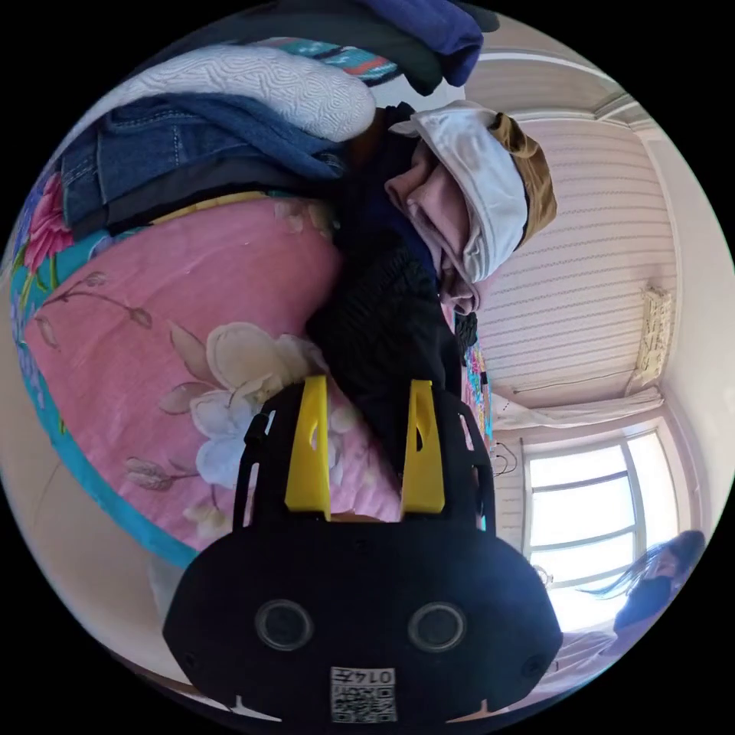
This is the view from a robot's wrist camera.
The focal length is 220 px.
Q: quick check: the spot at pixel (529,536) or the spot at pixel (271,362) closer to cam?
A: The spot at pixel (271,362) is in front.
Q: Nearer to camera: the spot at pixel (227,313), or the spot at pixel (355,534)?
A: It's the spot at pixel (355,534).
Q: Depth estimate for the spot at pixel (460,246), please. I need it in metres.
A: About 0.198 m from the camera.
Q: Checking: how far is the spot at pixel (553,285) from my camera right now (metres)?
A: Somewhere near 1.294 m.
